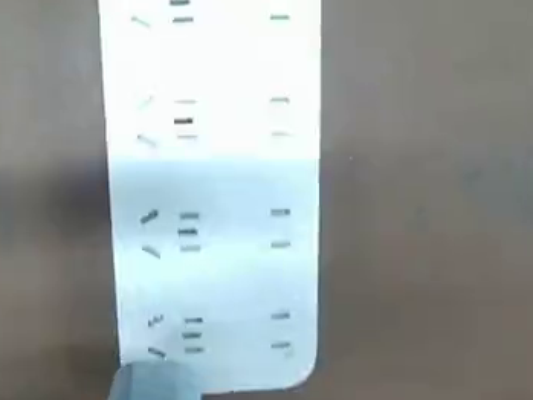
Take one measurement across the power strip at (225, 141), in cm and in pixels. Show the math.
Physical span ≈ 7.8 cm
Endpoints: (107, 141), (318, 141)
Span in the image = 318 − 107 = 211 px
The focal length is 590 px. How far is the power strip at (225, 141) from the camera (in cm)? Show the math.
Distance = focal length × physical span / span in the image = 590 × 7.8 / 211 = 21.8 cm
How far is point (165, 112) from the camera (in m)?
0.214
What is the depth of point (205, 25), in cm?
20.8
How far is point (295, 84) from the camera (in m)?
0.215
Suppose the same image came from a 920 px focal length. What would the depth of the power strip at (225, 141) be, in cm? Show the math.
Distance = focal length × physical span / span in the image = 920 × 7.8 / 211 = 34.0 cm
